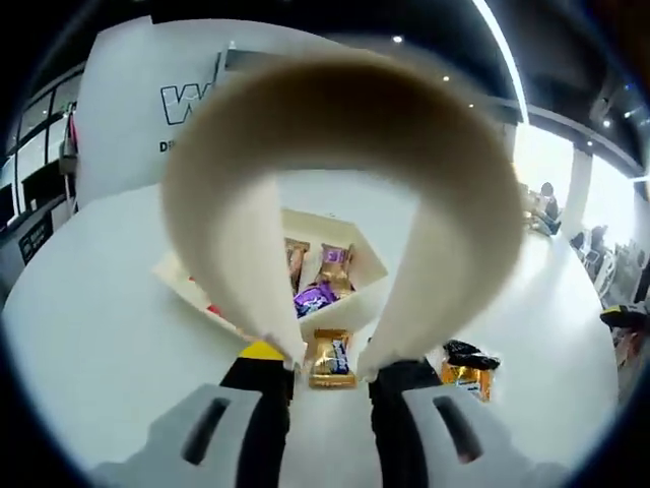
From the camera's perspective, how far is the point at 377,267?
17.2 centimetres

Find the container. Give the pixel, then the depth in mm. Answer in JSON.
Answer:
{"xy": [371, 269], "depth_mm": 175}

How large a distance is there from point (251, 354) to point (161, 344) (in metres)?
0.096

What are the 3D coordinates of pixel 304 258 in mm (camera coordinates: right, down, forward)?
(-24, 13, 202)

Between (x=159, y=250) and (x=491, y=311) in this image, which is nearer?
(x=491, y=311)

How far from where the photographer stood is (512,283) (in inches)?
9.01

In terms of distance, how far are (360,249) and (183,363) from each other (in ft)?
0.593

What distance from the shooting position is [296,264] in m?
0.188

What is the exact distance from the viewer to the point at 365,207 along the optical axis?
443mm

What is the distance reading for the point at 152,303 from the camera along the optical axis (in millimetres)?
140

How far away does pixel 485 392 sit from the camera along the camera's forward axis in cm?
8.7

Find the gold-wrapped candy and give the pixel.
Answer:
[331,357]

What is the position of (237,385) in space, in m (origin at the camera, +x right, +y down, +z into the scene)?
(-0.033, 0.051, 0.060)

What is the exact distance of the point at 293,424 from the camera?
0.279 feet

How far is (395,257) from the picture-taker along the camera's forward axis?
26.4 cm

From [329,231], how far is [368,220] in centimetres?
14.8

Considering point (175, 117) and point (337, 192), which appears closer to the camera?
point (337, 192)

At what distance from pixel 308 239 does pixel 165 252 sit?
188 mm

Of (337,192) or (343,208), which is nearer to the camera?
(343,208)
